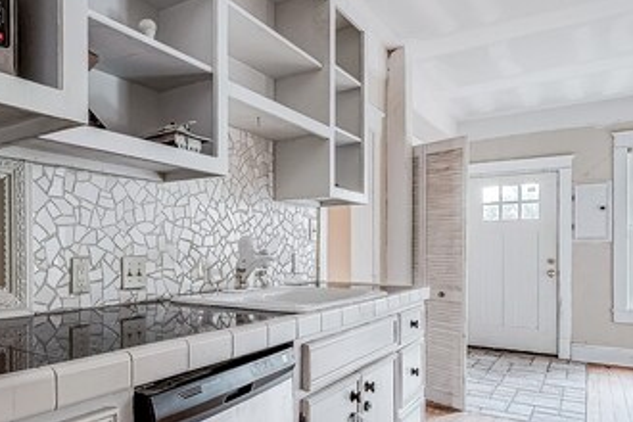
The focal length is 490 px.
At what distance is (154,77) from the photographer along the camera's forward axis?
157 cm

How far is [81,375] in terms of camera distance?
2.35ft

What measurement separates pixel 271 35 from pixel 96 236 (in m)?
1.03

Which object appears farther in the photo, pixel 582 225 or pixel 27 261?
pixel 582 225

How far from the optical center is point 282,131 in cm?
224

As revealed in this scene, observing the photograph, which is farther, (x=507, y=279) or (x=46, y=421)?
(x=507, y=279)

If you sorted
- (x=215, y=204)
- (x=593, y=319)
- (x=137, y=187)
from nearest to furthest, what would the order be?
(x=137, y=187) < (x=215, y=204) < (x=593, y=319)

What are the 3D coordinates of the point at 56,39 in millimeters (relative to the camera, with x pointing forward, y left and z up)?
(967, 546, 357)

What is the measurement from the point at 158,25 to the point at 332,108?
0.88 metres

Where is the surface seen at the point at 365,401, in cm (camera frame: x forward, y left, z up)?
(178, -15, -69)

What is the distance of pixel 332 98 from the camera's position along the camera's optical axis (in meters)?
2.29

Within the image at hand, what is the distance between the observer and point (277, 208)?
8.09 ft

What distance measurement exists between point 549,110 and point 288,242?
4.30m

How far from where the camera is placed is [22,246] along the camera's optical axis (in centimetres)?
118

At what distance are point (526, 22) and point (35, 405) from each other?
12.1ft

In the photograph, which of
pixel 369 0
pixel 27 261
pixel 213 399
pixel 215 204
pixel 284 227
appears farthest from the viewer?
pixel 369 0

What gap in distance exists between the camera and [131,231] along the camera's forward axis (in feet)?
5.13

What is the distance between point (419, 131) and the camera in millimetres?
4829

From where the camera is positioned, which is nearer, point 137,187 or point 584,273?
point 137,187

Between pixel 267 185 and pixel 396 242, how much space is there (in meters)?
1.63

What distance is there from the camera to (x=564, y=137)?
19.1 feet

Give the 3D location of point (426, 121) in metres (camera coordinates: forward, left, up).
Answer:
(4.93, -0.93, 0.79)

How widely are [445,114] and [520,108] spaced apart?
804 millimetres
